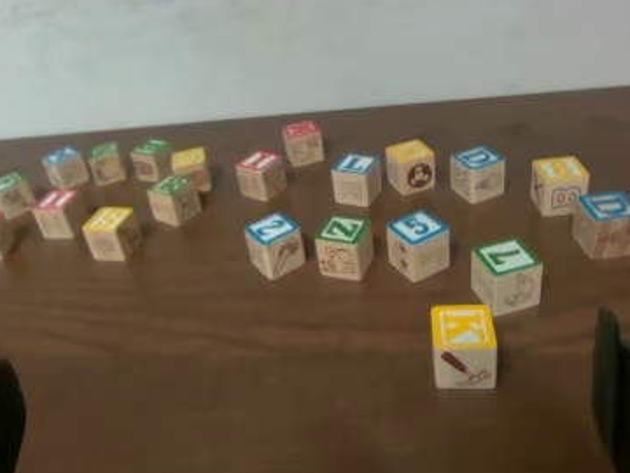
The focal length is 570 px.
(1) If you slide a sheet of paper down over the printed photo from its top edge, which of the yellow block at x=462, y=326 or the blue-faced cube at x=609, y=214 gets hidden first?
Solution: the blue-faced cube
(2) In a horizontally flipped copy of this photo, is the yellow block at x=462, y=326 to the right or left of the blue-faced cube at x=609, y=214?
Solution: right
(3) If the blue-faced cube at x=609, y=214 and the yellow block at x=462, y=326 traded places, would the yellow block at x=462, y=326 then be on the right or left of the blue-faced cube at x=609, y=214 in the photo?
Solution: right
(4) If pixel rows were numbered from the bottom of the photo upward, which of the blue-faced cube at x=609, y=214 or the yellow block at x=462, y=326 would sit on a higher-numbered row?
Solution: the blue-faced cube
